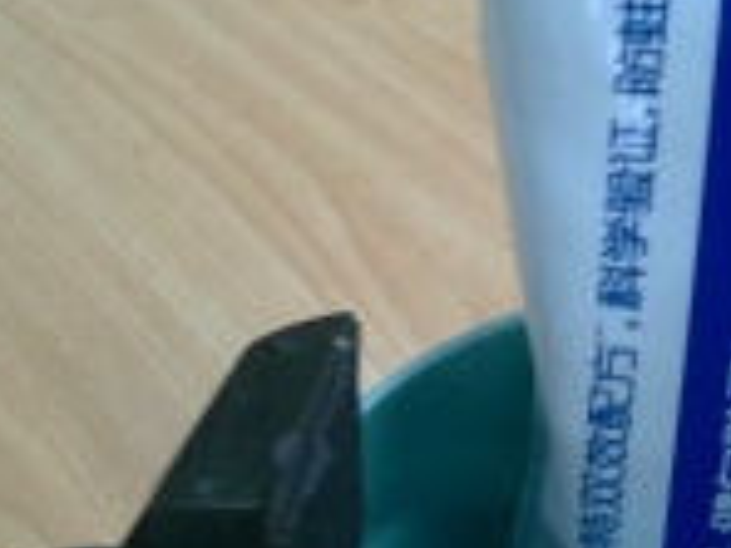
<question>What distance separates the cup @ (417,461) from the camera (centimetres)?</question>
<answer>The depth is 12.6 cm.</answer>
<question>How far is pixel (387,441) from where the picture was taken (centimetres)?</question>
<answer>Around 12.3 cm.</answer>
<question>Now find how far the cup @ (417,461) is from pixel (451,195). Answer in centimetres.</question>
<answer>They're about 16.9 cm apart.</answer>
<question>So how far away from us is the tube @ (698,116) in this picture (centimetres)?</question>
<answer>Around 6.4 cm.</answer>
